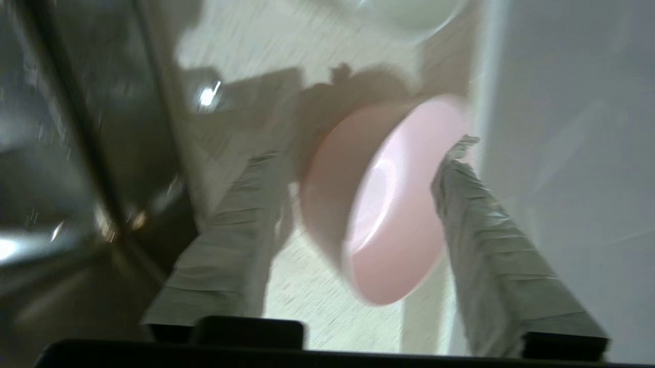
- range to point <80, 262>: 30.3 cm
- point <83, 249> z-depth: 30.5 cm
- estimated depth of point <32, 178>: 26.6 cm
